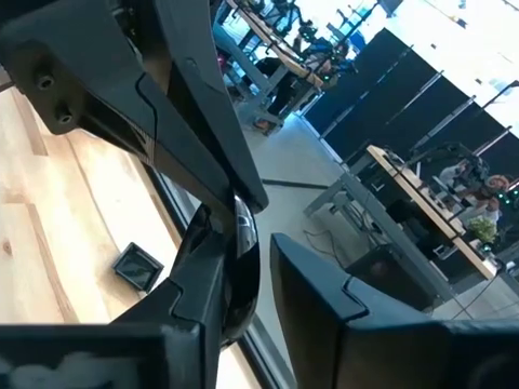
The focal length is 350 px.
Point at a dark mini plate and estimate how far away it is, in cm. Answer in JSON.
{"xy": [138, 268], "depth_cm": 50.0}
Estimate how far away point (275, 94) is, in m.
3.695
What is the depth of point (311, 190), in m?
3.752
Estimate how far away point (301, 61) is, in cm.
345.3
